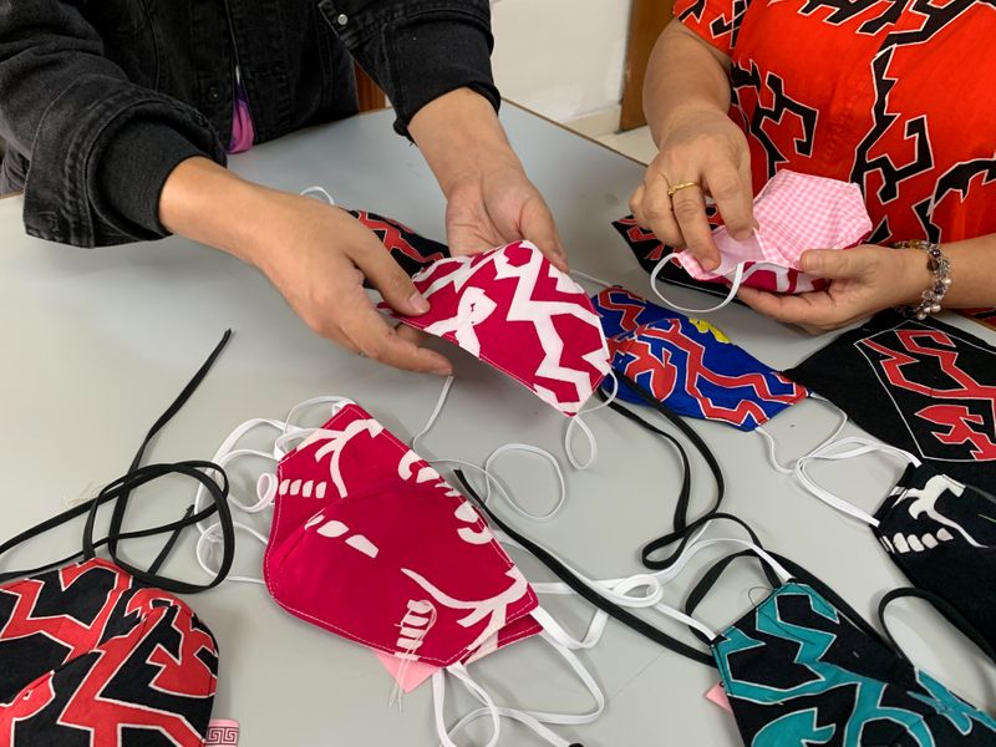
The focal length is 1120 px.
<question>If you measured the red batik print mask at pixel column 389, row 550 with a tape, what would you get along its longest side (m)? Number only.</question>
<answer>0.176</answer>
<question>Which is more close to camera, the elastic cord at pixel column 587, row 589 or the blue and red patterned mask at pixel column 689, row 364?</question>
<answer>elastic cord</answer>
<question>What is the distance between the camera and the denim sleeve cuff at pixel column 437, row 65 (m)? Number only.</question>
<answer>0.903</answer>
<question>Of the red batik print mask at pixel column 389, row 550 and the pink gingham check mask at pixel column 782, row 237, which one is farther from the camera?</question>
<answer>pink gingham check mask</answer>
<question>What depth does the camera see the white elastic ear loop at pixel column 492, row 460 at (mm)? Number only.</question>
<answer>762</answer>
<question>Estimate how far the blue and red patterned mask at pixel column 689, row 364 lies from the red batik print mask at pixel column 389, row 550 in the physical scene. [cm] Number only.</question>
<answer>27.1</answer>
